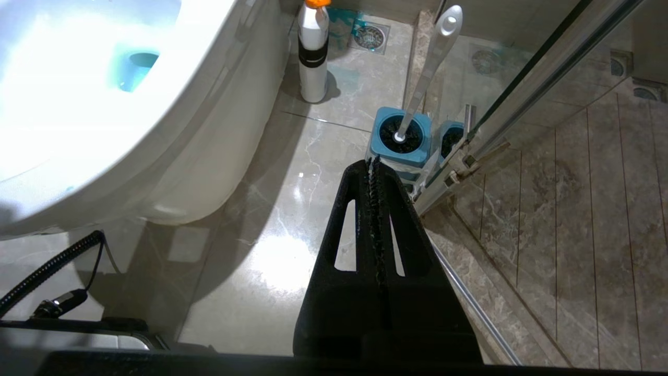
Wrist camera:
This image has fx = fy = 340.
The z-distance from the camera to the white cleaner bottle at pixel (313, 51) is 65.3 centimetres.
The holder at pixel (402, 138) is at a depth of 59.9 centimetres.
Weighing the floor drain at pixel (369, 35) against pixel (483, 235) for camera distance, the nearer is pixel (483, 235).
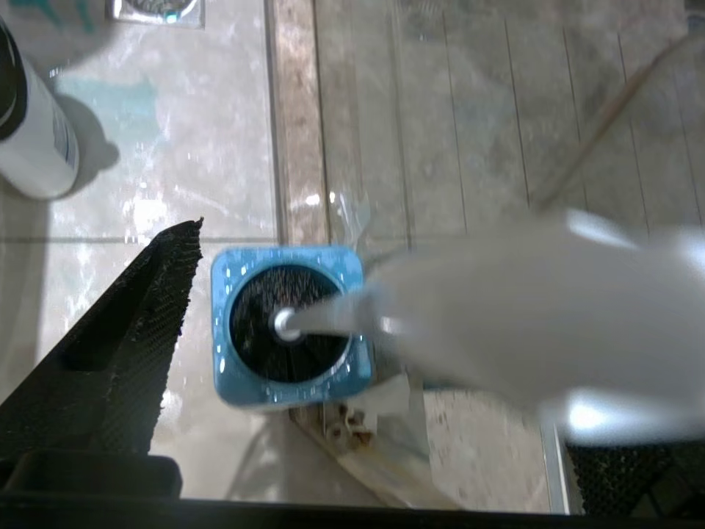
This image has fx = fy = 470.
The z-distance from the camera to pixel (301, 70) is 47.8 centimetres.
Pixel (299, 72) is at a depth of 47.7 centimetres.
